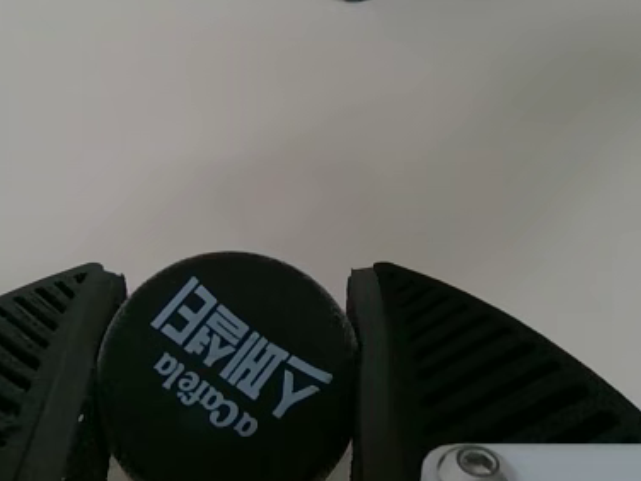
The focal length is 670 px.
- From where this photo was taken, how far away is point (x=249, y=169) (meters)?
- 0.327 meters.
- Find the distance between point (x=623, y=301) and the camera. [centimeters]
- 32.1 centimeters.
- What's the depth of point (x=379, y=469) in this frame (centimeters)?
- 7.9 centimeters.
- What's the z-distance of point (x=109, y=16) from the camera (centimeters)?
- 36.0 centimeters.
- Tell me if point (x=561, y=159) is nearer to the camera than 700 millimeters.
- Yes.
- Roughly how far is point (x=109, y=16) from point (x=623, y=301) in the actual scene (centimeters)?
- 30.4 centimeters.
